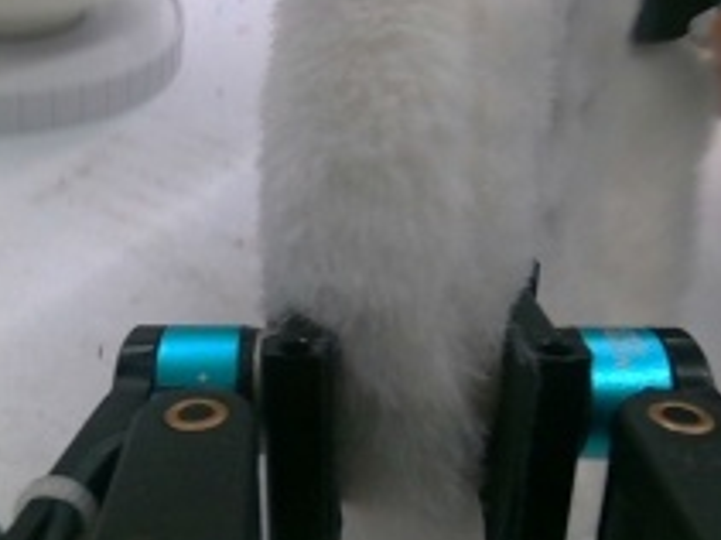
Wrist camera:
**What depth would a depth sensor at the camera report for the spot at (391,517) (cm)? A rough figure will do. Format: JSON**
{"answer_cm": 9}

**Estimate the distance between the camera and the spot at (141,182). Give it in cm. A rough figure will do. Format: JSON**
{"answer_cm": 23}

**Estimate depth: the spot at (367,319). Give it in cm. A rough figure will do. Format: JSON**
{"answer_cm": 9}

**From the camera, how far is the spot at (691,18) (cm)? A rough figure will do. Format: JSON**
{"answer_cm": 16}

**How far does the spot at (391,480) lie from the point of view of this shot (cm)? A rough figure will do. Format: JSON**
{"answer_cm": 9}

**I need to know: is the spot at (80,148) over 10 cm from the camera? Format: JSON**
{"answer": true}

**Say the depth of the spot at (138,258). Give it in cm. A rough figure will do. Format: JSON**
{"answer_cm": 20}

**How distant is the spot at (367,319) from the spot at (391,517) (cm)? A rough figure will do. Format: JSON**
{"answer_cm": 3}

